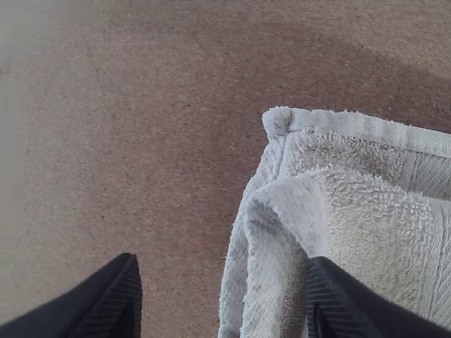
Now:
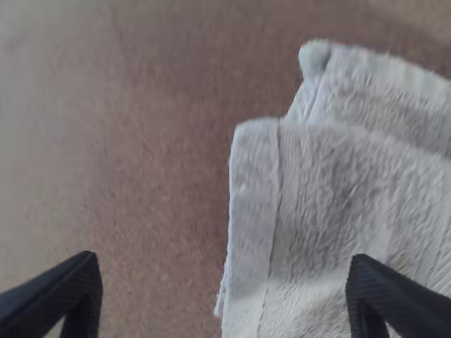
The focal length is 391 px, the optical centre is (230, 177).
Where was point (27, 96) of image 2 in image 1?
[16, 122]
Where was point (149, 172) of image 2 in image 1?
[132, 198]
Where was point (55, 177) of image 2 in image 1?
[50, 201]
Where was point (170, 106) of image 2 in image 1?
[146, 136]
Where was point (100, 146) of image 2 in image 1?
[87, 172]
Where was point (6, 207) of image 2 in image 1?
[8, 227]
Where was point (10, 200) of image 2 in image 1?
[11, 220]
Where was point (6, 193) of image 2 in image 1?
[7, 214]
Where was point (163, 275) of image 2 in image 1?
[152, 289]
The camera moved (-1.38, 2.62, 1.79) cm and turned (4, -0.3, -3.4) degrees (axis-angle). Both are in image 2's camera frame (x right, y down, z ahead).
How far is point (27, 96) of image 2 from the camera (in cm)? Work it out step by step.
Same point in image 1: (16, 122)
Lens distortion: too large to triangulate
Depth ≈ 25.9 cm
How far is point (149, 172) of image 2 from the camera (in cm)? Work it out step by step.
Same point in image 1: (132, 198)
Lens distortion: small
With the camera's turn undone = (132, 198) rotated by (-4, 0.3, 3.4) degrees = (132, 220)
Disparity in y = 220 - 172 = 48 px
Pixels from centre = 220 - 177 = 43 px
Depth = (focal length × move down - pixels from centre × move ahead) / disparity = (391 × 2.62 - 43 × 1.79) / 48 = (1024.42 - 76.97) / 48 = 947.45 / 48 = 19.7 cm
